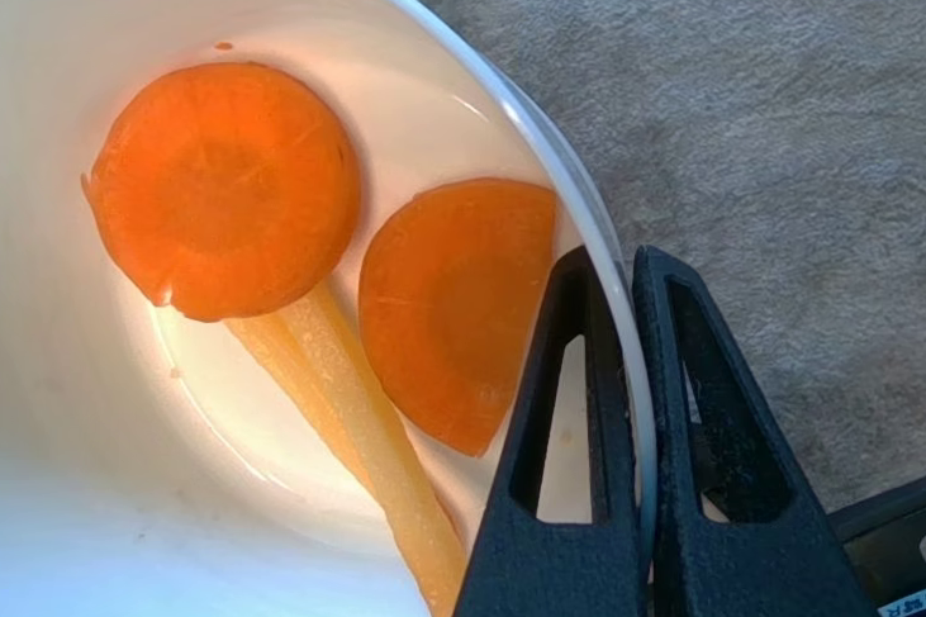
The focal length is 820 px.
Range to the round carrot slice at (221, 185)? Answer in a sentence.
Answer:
I'd estimate 13.3 cm.
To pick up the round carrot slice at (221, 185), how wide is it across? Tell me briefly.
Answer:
Approximately 4.3 cm.
